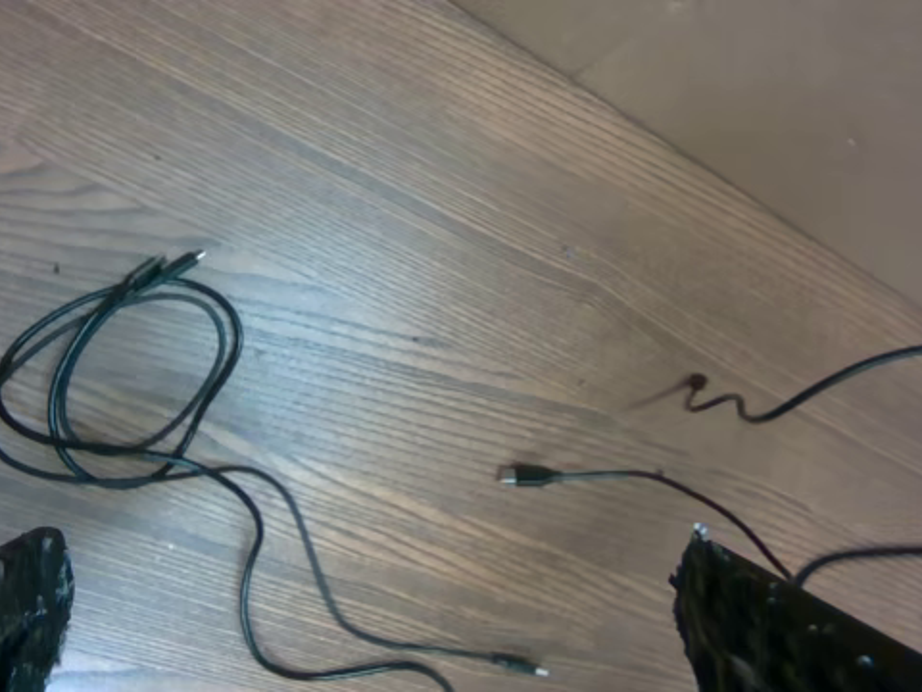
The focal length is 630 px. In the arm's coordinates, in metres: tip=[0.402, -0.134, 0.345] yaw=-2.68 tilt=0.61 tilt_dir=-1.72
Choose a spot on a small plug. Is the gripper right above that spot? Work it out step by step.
Small plug: at (521, 473)
Going straight down, the gripper lands at: (189, 410)
Gap right in the picture: about 0.259 m
Gap up in the picture: about -0.056 m
Picture right, in the arm's axes = (cos(yaw), sin(yaw)) = (cos(-2.68), sin(-2.68)) = (-0.895, -0.445)
Picture up, in the arm's axes = (-sin(yaw), cos(yaw)) = (0.445, -0.895)
Move = gap right * picture right + gap up * picture up = 0.259 * (-0.895, -0.445) + (-0.056) * (0.445, -0.895) = (-0.257, -0.065) m
Target = tip + move = (0.402, -0.134) + (-0.257, -0.065) = (0.145, -0.199) m
Distance to move = sqrt((-0.257)^2 + (-0.065)^2) = 0.265 m
Lined up (within 0.02 m)? 0.265 >= 0.02, so no
